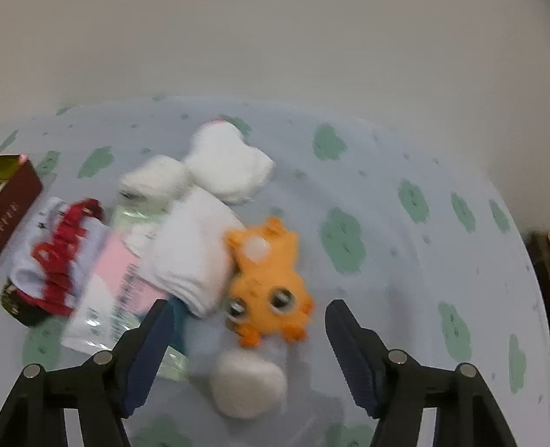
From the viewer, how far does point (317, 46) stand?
0.30 metres

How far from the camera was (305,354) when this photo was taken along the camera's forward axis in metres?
0.17

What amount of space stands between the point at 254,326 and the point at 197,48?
357mm

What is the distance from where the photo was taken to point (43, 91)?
0.32 metres

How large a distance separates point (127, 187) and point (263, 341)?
162 mm

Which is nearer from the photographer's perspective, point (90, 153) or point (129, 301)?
point (129, 301)

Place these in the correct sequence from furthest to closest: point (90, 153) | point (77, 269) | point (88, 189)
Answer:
point (90, 153) > point (88, 189) > point (77, 269)

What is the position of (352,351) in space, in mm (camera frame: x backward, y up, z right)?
(-82, -43, 28)

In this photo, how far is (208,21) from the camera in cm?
27.4

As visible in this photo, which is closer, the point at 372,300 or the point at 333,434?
the point at 333,434

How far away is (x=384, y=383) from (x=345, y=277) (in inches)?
5.98

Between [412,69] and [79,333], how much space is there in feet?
1.54

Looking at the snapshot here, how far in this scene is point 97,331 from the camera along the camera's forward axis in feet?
0.45

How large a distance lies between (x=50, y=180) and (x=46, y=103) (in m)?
0.27

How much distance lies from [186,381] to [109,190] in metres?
0.21

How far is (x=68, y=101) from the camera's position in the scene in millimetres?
352

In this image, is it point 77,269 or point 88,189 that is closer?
point 77,269

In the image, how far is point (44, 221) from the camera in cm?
15.9

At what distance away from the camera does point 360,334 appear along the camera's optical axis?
0.09m

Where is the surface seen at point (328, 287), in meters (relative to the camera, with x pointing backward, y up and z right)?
(-0.207, -0.051, 0.043)

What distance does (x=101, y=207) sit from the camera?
211 millimetres

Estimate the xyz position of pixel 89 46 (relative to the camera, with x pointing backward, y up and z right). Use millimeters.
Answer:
(-277, 289, -283)

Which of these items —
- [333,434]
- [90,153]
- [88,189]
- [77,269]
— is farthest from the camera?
[90,153]
